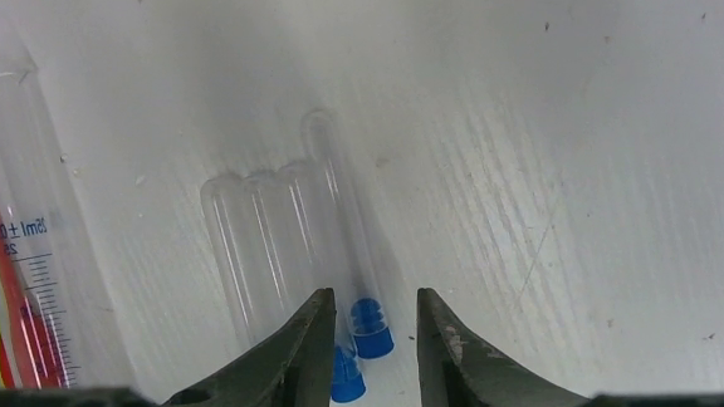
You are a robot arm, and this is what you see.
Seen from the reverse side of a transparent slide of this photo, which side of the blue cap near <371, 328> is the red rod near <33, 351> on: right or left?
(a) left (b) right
b
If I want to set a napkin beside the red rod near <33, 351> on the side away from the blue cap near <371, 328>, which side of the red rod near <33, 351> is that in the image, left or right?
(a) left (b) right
a
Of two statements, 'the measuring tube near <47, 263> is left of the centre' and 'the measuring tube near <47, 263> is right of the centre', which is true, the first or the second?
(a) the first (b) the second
a
